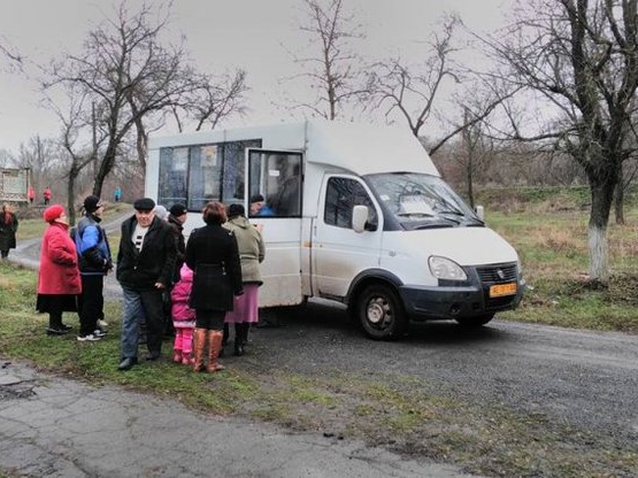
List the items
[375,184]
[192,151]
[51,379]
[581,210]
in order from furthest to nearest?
[581,210] → [192,151] → [375,184] → [51,379]

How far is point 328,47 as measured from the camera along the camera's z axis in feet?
61.9

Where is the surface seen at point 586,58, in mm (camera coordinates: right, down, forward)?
(4550, -3076, 11054)

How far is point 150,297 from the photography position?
22.1ft

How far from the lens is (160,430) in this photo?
499cm

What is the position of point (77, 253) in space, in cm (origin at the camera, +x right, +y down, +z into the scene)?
(-297, 18, 791)

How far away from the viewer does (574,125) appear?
1141 cm

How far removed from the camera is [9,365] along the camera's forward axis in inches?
272

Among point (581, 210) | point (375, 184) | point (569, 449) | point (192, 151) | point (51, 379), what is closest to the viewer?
point (569, 449)

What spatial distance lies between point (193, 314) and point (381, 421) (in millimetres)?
2655

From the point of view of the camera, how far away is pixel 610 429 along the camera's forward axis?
5.07 metres

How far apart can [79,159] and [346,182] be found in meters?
20.3

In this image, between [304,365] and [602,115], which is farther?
[602,115]

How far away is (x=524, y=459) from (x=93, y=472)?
2889mm

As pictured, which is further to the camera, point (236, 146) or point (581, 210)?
point (581, 210)

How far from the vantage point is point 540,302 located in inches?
439

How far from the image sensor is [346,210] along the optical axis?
8.67 metres

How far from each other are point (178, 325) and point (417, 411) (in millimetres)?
2876

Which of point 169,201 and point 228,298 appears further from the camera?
point 169,201

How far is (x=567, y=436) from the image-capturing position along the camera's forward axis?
4920 millimetres

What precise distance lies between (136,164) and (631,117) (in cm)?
1991

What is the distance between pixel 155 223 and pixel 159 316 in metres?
1.01

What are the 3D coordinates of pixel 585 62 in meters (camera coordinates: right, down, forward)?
(4.48, -2.97, 10.94)
